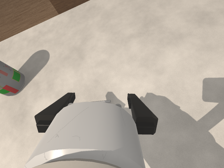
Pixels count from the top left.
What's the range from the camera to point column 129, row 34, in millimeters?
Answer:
about 258mm
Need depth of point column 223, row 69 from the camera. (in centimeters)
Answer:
about 18.7cm
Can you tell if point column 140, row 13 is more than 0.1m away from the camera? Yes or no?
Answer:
yes
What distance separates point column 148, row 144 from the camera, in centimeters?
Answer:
about 17.0cm
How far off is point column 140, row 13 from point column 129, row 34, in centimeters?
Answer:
about 6.1cm
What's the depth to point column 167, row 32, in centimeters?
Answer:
about 23.8cm
